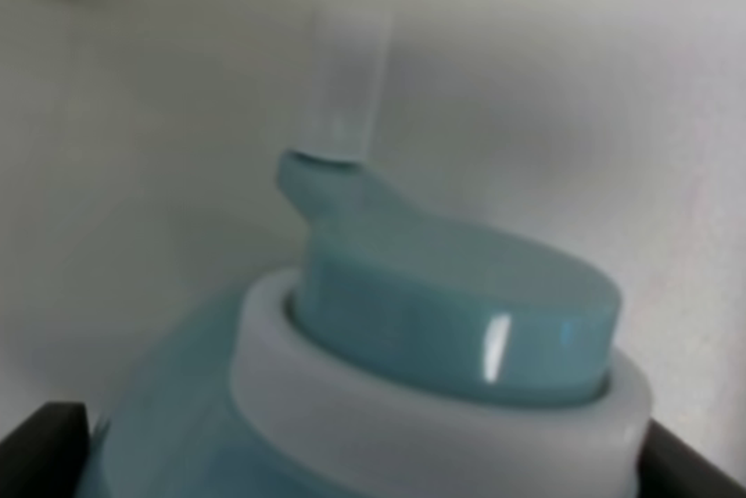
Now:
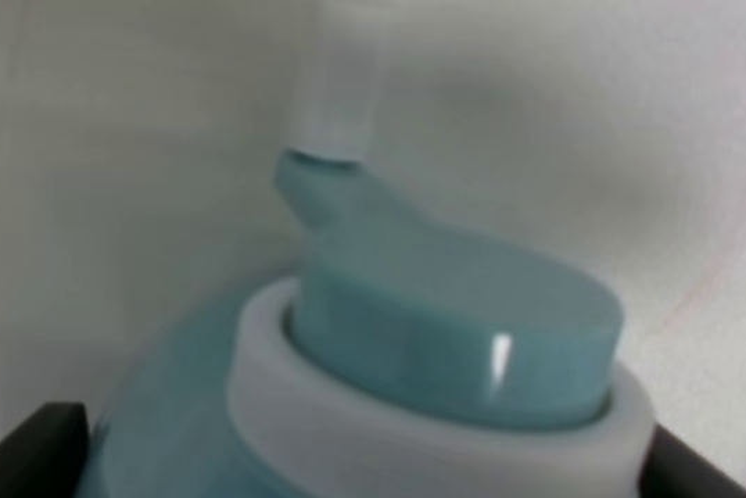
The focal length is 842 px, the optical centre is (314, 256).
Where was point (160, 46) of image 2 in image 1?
[185, 89]
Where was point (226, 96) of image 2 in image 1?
[241, 131]
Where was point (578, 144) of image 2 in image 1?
[538, 170]
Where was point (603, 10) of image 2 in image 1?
[555, 58]
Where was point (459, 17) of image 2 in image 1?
[435, 64]
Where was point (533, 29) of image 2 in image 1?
[497, 74]
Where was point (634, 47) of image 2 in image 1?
[582, 88]
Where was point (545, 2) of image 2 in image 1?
[507, 51]
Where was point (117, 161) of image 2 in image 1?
[147, 186]
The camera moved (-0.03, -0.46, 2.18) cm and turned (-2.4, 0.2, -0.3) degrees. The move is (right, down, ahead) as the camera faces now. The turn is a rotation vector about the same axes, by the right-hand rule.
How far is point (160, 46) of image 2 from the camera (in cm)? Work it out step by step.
Match in image 1: (185, 89)
Lens distortion: small
Without the rotation = (185, 89) rotated by (2.4, -0.2, 0.3) degrees = (182, 51)
Shift in x = 182 - 160 = 22 px
Pixels from centre = 182 - 314 = -132 px
Depth = (focal length * move right - pixels from centre * move ahead) / shift = (842 * (-0.03) - (-132) * 2.18) / 22 = (-25.26 - (-287.76)) / 22 = 262.5 / 22 = 11.9 cm
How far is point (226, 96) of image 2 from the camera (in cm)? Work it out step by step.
Match in image 1: (241, 131)
Lens distortion: small
Without the rotation = (241, 131) rotated by (2.4, -0.2, 0.3) degrees = (238, 94)
Shift in x = 238 - 226 = 12 px
Pixels from centre = 238 - 314 = -76 px
Depth = (focal length * move right - pixels from centre * move ahead) / shift = (842 * (-0.03) - (-76) * 2.18) / 12 = (-25.26 - (-165.68)) / 12 = 140.42 / 12 = 11.7 cm
